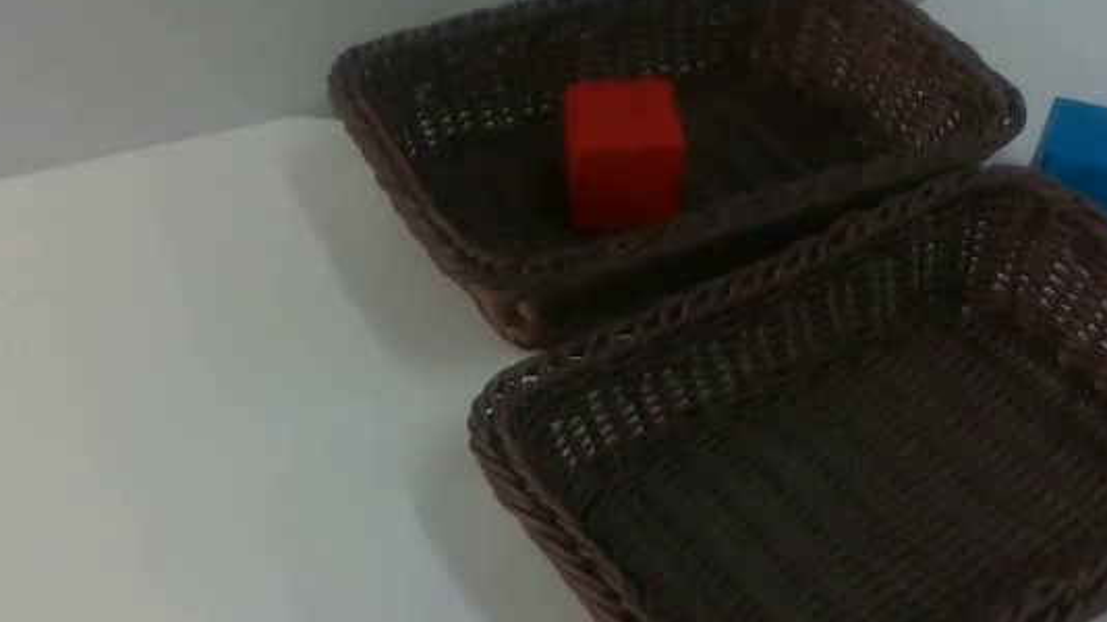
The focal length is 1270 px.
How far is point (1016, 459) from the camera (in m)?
0.520
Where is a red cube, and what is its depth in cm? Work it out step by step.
Position in the image: (625, 150)
Endpoints: (566, 156), (685, 156)
Size in the image = 685 - 566 = 119 px
Actual size: about 5.3 cm
Depth = focal length * actual size / size in the image = 1270 * 5.3 / 119 = 56.6 cm
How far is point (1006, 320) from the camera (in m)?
0.570
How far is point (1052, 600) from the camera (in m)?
0.417
